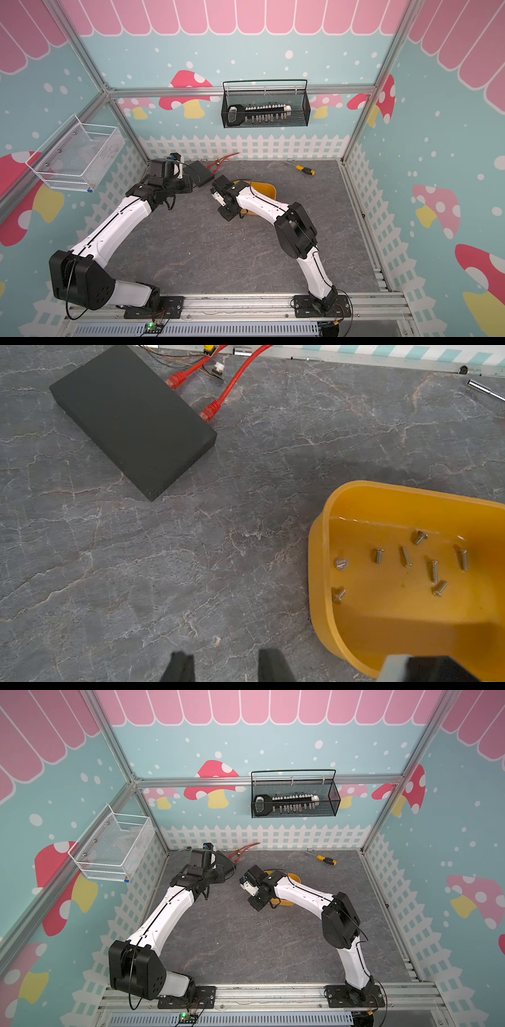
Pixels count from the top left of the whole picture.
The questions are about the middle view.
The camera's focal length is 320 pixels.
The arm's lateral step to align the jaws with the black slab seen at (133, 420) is 9.3 cm to the left.
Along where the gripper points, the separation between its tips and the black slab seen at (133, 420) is 27.1 cm.
